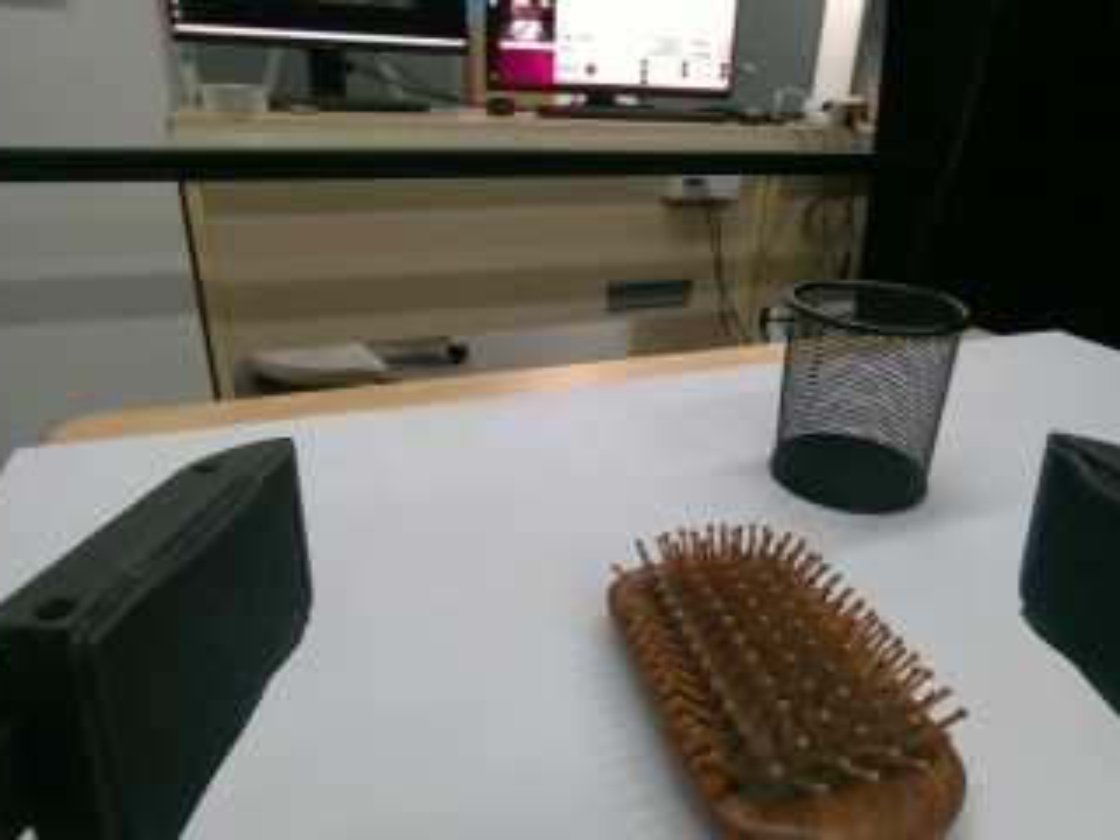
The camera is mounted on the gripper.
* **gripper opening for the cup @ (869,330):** 8 cm.
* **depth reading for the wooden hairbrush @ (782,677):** 23 cm.
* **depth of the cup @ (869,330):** 34 cm.
